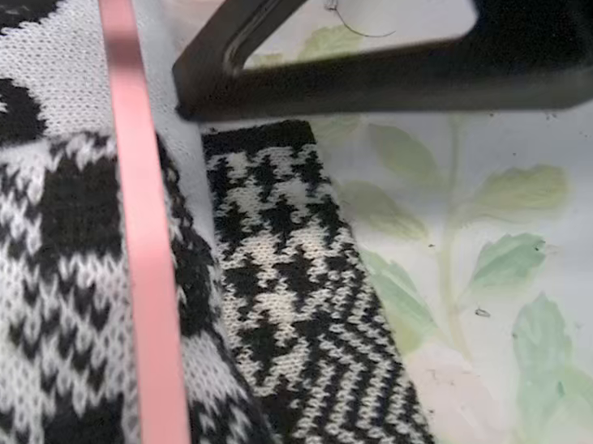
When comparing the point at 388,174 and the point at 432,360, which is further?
the point at 388,174

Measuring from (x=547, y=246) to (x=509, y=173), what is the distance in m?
0.040

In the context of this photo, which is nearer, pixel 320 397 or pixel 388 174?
pixel 320 397

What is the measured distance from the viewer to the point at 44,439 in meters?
0.107

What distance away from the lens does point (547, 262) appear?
263 mm

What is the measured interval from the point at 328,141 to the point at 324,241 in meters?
0.074

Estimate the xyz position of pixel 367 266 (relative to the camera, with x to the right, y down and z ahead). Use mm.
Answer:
(27, 19, 243)

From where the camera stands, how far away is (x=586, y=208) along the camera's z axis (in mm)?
286

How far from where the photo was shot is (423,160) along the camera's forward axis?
286 millimetres

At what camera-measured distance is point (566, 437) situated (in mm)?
216

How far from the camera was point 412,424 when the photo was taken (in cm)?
18.6

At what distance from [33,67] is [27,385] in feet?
0.355

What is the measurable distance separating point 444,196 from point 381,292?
62 millimetres

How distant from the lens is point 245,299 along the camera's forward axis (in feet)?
0.658

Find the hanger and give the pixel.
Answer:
(150, 272)

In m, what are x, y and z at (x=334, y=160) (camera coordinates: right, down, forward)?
(0.015, -0.026, 0.276)

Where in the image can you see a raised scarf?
(1, 290)

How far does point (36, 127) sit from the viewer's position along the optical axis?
162 mm
